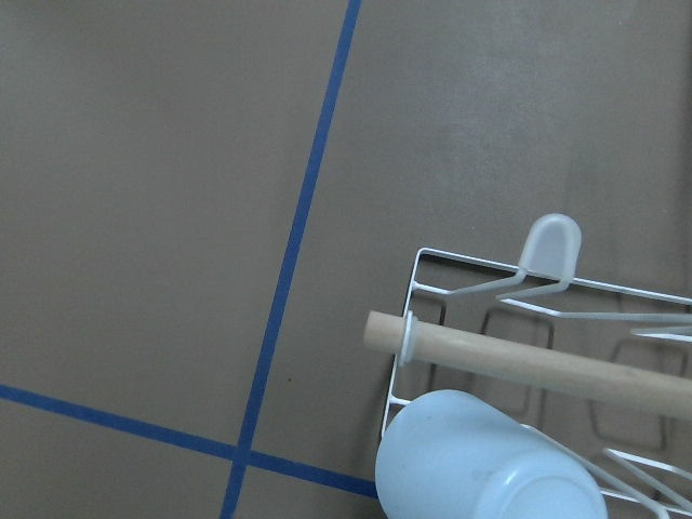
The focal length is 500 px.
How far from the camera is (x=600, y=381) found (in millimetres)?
166

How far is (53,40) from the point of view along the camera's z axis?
0.424m

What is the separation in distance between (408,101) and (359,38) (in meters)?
0.066

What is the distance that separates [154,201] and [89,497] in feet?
0.714

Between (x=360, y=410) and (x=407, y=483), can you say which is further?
(x=360, y=410)

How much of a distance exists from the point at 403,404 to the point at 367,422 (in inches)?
1.09

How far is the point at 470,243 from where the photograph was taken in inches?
13.92

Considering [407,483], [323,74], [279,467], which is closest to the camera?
[407,483]

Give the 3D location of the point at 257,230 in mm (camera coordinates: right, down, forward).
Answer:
(-67, -20, 373)

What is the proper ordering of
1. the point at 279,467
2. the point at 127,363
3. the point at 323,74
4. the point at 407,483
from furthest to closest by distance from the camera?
the point at 323,74
the point at 127,363
the point at 279,467
the point at 407,483

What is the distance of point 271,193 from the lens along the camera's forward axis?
37.7cm

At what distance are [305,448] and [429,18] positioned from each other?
1.092 feet

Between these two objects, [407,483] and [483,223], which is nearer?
[407,483]

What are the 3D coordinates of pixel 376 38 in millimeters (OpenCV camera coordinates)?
(23, -172, 391)

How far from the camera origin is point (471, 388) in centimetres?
33.5

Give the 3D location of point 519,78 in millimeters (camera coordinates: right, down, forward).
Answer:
(128, -134, 373)

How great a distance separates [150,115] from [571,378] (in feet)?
1.194

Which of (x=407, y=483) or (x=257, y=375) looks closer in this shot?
(x=407, y=483)

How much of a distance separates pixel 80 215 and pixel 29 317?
8.6 cm

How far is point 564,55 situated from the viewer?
1.221 feet

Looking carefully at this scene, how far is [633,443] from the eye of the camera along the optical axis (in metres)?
0.319

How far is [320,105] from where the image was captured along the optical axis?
38.6 cm

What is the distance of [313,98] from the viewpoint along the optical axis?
38.8cm
